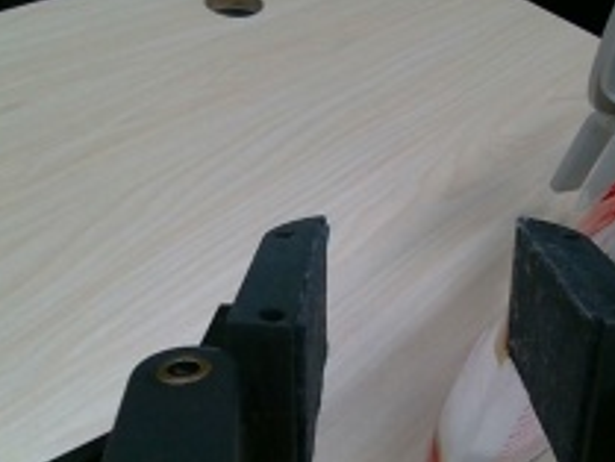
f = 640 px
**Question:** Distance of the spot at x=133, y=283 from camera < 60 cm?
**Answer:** yes

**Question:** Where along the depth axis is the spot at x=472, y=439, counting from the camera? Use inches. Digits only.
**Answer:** 8.2

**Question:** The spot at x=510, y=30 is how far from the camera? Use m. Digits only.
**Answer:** 0.580

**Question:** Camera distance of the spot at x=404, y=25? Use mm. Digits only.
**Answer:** 570

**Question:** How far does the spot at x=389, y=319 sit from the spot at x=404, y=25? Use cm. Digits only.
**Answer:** 32.5

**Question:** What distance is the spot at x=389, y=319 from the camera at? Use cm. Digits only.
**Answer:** 34.3

